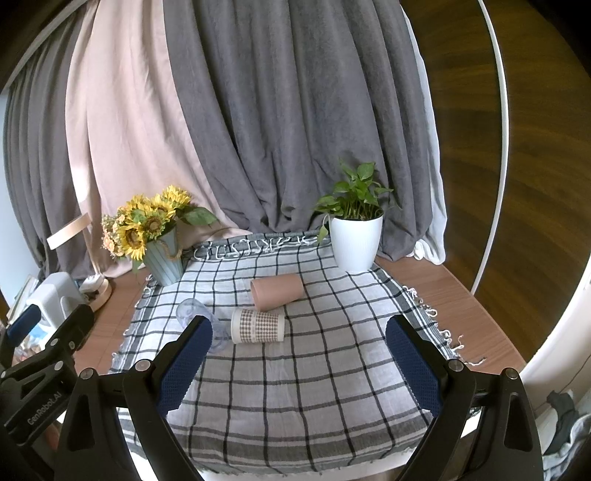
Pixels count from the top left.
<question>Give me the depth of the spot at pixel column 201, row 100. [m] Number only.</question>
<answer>0.471</answer>
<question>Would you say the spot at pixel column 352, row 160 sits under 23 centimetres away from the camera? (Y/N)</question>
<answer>N</answer>
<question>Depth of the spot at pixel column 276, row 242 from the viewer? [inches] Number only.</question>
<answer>28.7</answer>
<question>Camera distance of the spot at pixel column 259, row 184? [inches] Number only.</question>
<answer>25.3</answer>
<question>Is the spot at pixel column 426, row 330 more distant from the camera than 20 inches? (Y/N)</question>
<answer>N</answer>
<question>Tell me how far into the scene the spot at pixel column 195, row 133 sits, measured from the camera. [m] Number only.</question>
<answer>0.551</answer>
